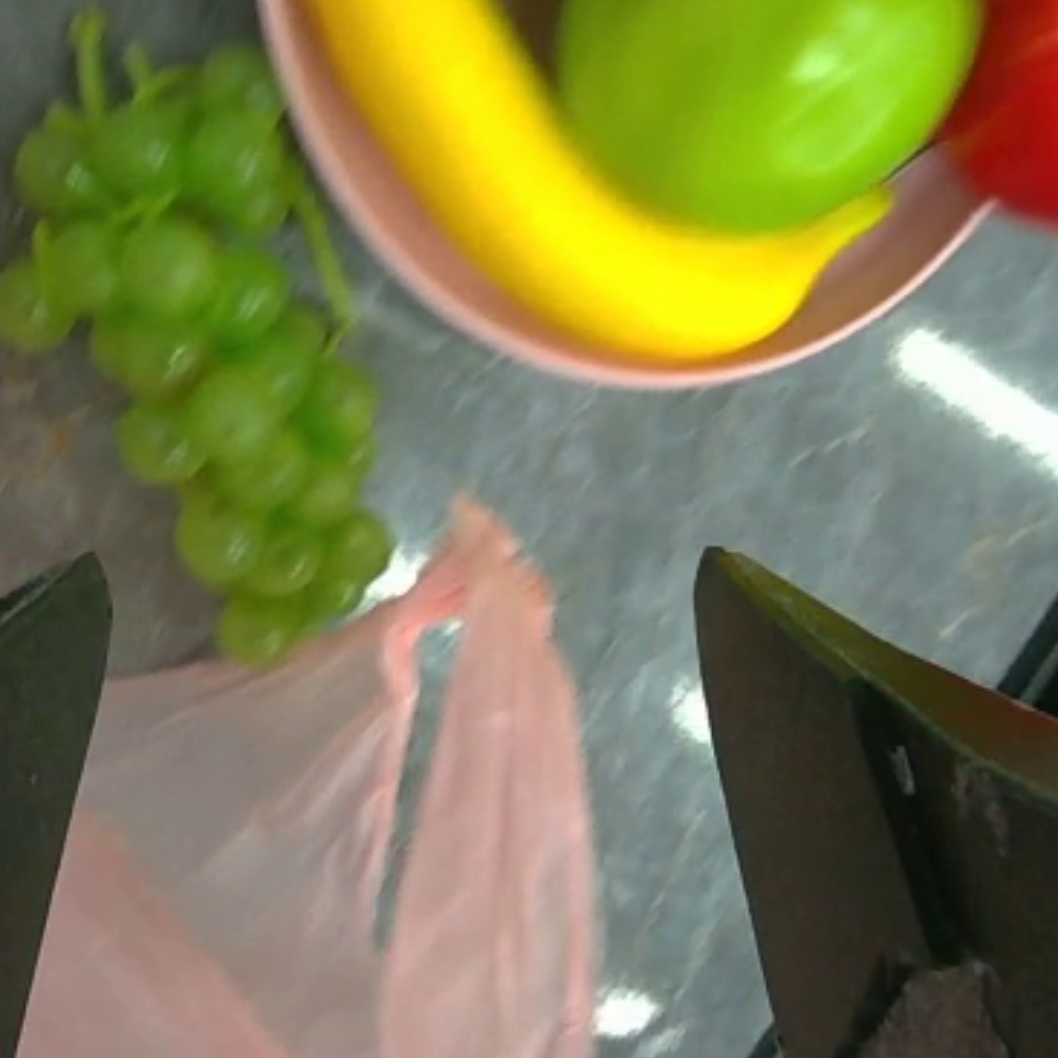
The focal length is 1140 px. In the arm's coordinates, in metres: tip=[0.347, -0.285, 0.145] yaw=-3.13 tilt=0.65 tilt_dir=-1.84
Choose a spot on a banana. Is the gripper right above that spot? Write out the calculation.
Banana: pixel (455, 119)
Spot straight below the gripper: (309, 413)
Error right in the image ≈ 0.030 m
Error up in the image ≈ 0.061 m
Image right, in the arm's axes = (cos(yaw), sin(yaw)) = (cos(-3.13), sin(-3.13)) = (-1.000, -0.012)
Image up, in the arm's axes = (-sin(yaw), cos(yaw)) = (0.012, -1.000)
Move = error right · image right + error up · image up = 0.030 · (-1.000, -0.012) + 0.061 · (0.012, -1.000) = (-0.029, -0.061) m
Target = tip + move = (0.347, -0.285) + (-0.029, -0.061) = (0.318, -0.346) m
Length of the move = √((-0.029)² + (-0.061)²) = 0.068 m
Lined up (within 0.02 m)? 0.068 ≥ 0.02, so no
